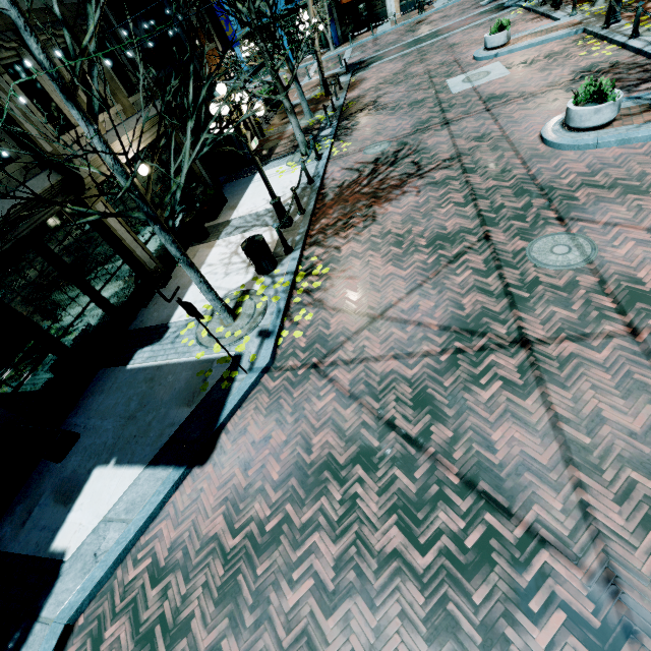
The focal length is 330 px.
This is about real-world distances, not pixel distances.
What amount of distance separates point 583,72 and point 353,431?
13.3 metres

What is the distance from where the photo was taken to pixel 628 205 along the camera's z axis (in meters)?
5.98

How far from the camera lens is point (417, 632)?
324cm

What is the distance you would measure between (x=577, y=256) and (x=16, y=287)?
425 inches

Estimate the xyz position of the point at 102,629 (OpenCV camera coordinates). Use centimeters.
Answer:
(-292, 396, 425)

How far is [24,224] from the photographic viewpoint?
6.85 m

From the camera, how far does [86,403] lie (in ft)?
24.1

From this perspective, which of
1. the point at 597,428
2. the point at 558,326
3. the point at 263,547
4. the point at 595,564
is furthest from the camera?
the point at 558,326

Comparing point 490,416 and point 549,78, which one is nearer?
point 490,416

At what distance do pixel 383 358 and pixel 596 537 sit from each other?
3274mm

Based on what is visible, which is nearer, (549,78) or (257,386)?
(257,386)

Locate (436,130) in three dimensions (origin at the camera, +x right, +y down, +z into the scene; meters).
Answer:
(3.79, -6.62, 11.07)

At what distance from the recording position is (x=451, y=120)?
36.8 ft

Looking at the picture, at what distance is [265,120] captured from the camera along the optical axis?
19.3 metres

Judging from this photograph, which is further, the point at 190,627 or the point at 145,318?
the point at 145,318

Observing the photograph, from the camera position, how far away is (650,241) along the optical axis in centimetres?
532

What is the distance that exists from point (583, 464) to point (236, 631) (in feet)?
14.4

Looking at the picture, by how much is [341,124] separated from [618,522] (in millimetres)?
16597

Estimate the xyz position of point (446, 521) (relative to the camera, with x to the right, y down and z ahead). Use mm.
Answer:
(1393, 2263, 3762)

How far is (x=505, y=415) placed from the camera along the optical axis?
14.1ft

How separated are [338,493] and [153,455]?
136 inches

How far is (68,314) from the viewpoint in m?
7.63

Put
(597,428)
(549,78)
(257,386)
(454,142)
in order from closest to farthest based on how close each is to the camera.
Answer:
(597,428), (257,386), (454,142), (549,78)
